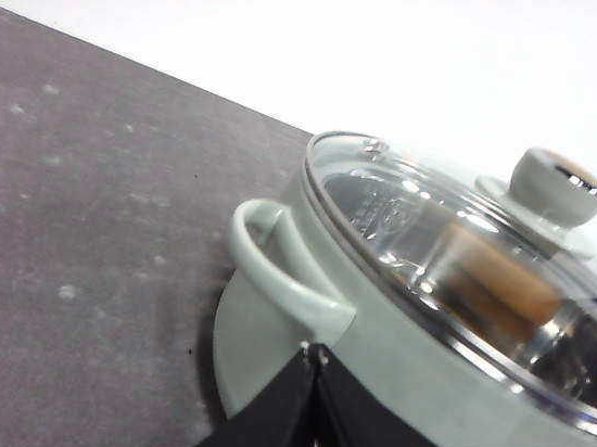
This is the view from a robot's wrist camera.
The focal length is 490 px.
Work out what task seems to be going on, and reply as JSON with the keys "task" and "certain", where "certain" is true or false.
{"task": "approaching or handling a lidded pot", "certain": false}
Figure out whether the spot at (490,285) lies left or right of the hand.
right
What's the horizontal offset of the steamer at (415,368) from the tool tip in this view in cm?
right 3.7
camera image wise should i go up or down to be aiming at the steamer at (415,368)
down
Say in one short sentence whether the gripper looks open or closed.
The gripper looks closed, or nearly so.
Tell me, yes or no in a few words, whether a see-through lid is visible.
Yes, a glass-like lid.
